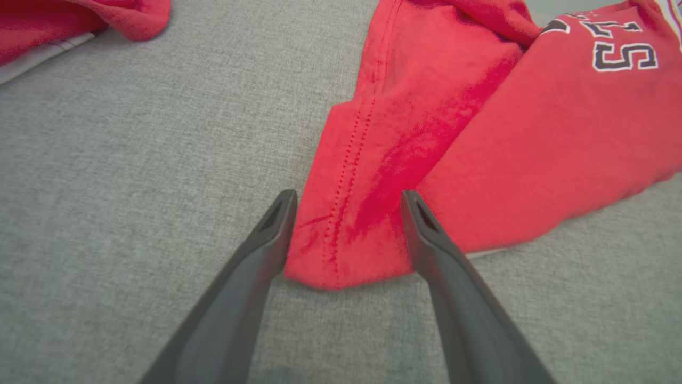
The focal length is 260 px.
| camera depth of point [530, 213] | 0.117 meters |
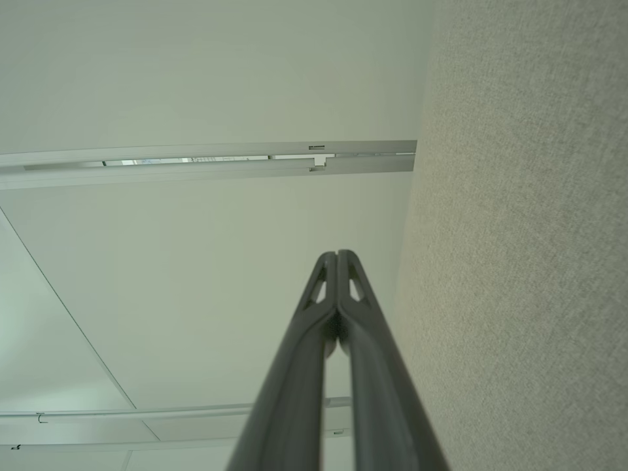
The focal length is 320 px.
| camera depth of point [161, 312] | 0.926 meters |
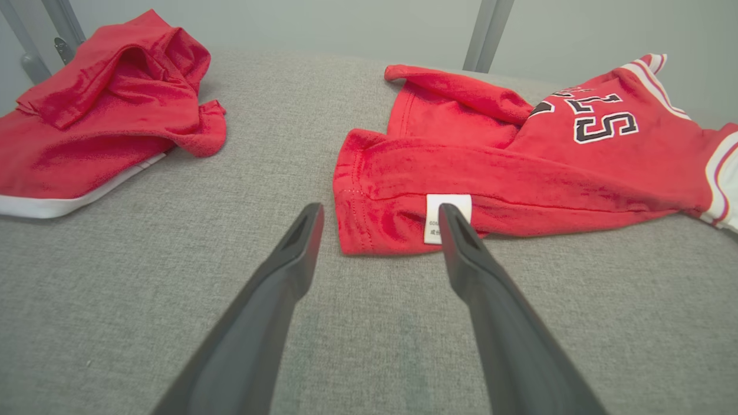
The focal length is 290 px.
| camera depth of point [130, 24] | 0.252 meters |
